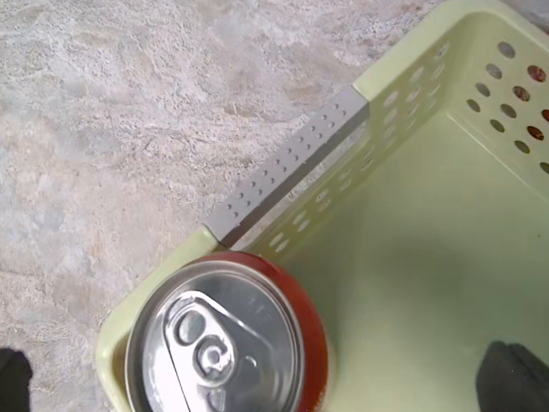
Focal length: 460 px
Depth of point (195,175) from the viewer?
~282 mm
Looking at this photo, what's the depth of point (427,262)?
~246 mm
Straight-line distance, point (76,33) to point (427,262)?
~282 mm
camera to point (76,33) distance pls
~328 mm
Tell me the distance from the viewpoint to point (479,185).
~254 mm
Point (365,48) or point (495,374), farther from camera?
Point (365,48)
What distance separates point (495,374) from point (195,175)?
~219 mm
